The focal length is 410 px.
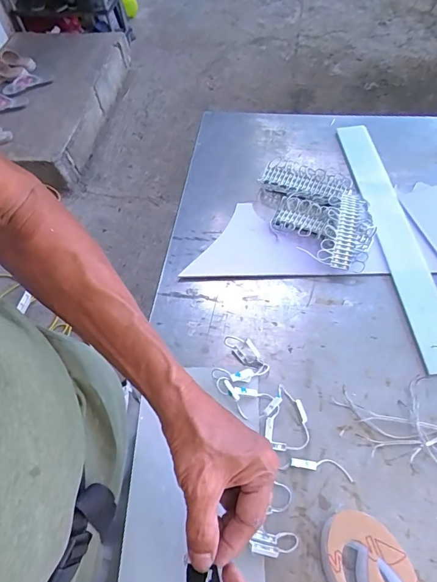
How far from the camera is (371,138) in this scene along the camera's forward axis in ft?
2.38

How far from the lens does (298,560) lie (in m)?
0.39

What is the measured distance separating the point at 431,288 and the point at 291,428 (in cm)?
26.3

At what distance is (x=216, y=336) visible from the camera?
0.52 m

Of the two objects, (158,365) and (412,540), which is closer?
(158,365)

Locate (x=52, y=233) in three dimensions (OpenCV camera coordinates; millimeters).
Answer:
(-135, -47, 330)

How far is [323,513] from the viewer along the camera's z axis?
0.41 m

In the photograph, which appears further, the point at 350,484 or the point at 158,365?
the point at 350,484

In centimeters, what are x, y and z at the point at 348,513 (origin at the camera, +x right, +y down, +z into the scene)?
(11.9, 20.5, 37.3)

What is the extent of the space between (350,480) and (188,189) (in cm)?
47.6

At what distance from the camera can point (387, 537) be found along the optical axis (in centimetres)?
35.9

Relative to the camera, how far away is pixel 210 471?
0.30 m

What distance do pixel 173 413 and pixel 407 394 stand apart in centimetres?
29.8

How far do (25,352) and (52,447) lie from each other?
7.7cm

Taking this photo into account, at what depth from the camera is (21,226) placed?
0.32 metres

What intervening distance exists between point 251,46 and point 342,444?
261.3 cm

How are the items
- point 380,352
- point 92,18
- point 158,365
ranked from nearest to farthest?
point 158,365 → point 380,352 → point 92,18

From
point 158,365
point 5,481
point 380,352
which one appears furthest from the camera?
point 380,352

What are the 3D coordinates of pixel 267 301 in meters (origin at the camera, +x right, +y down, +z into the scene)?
(0.066, 0.014, 0.546)

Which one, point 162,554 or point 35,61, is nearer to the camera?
point 162,554

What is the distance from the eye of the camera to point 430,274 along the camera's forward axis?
54.7cm

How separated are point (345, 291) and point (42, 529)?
433 millimetres

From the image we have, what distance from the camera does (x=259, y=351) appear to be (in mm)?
508
